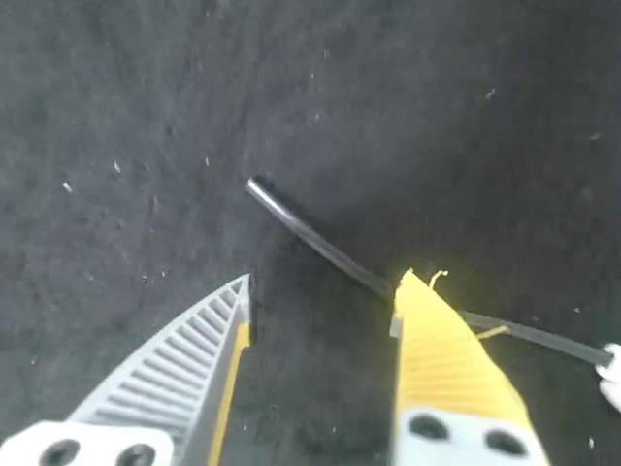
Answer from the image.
What distance is pixel <562, 326> from the camera at, in centimeters?
14.7cm
Please tell me the depth of pixel <285, 83> as seen from the camera. (in centimeters)
12.9cm
What distance separates pixel <526, 204> from the camera, in centimeters?
13.8cm
How much distance lies between pixel <562, 326> and pixel <336, 108>, point to point, in centimeters?
10.4cm
Please tell me the depth of pixel <336, 108> as seen from the camera. (in centimeters)
13.1cm
depth of pixel <341, 233>
(in centimeters)
13.9cm
